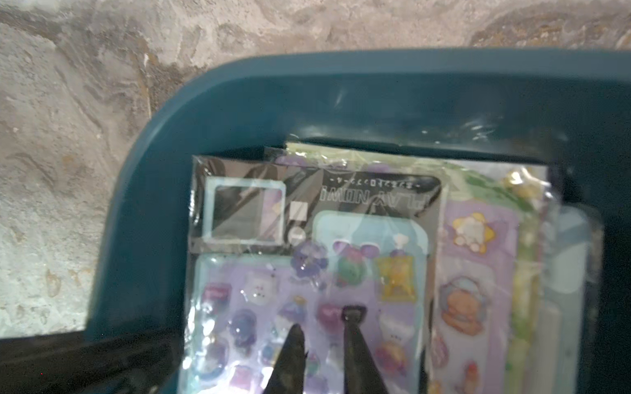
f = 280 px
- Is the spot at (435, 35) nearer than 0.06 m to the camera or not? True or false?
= false
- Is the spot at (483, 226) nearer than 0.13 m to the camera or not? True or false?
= true
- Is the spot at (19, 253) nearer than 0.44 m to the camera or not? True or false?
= true
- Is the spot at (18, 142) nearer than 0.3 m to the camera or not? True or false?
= true
